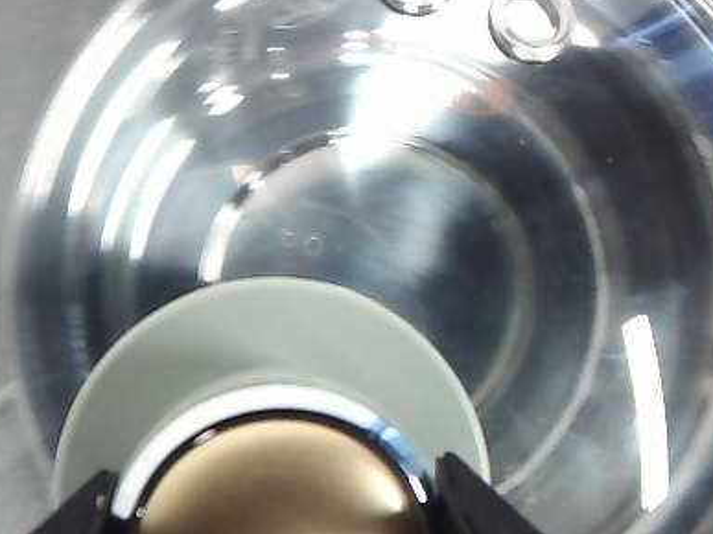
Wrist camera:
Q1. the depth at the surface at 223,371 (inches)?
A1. 4.6

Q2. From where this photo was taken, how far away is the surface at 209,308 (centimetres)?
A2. 12.5

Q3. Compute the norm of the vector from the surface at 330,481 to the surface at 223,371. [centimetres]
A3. 2.7

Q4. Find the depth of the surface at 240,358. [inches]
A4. 4.7

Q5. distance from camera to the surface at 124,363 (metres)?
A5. 0.123

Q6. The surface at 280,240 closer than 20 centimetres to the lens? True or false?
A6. false

